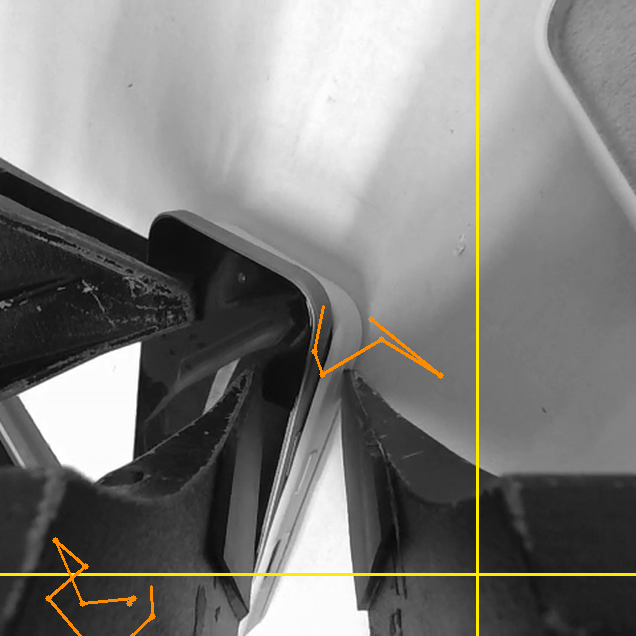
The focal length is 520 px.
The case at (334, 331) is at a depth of 13.9 cm.
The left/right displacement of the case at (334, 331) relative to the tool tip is 0.9 cm right.
